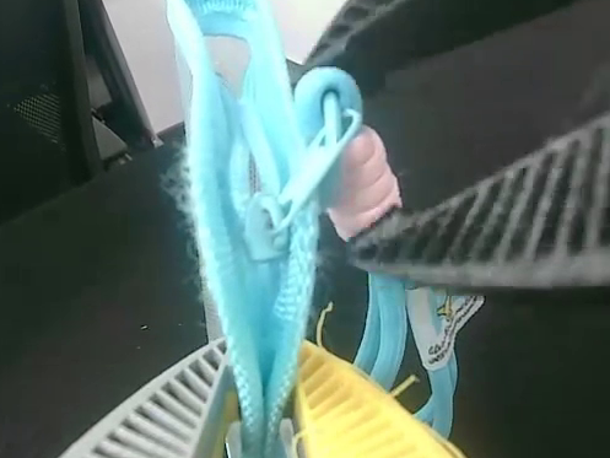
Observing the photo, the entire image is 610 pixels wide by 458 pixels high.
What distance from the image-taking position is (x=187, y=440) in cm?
9.2

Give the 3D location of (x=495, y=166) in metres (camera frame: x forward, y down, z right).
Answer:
(0.411, -0.046, 0.139)

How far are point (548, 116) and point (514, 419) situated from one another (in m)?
0.264

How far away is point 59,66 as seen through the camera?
52.9 cm

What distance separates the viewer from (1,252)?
17.17 inches

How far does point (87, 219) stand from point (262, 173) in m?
0.370

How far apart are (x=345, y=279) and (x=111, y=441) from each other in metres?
0.274

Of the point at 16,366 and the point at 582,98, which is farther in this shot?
the point at 582,98

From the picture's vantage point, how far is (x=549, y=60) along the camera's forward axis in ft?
1.637

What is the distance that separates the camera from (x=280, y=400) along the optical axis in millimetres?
109

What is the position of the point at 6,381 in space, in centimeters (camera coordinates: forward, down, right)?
(34.3, 9.4, -18.4)

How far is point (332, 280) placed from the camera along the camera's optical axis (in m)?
0.357

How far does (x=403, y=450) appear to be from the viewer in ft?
0.294

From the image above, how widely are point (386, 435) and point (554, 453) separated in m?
0.204

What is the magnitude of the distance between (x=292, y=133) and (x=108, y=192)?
388 millimetres

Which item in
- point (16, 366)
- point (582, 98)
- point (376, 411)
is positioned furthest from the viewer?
point (582, 98)

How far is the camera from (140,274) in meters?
0.391

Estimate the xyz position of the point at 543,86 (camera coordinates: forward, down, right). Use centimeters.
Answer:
(47.1, -11.9, 19.9)

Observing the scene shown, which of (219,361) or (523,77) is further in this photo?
(523,77)

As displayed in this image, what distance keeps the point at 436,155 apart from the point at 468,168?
0.029 metres

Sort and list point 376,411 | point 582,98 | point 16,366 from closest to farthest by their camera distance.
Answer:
point 376,411 → point 16,366 → point 582,98

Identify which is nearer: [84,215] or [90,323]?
[90,323]

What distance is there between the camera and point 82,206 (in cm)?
46.2
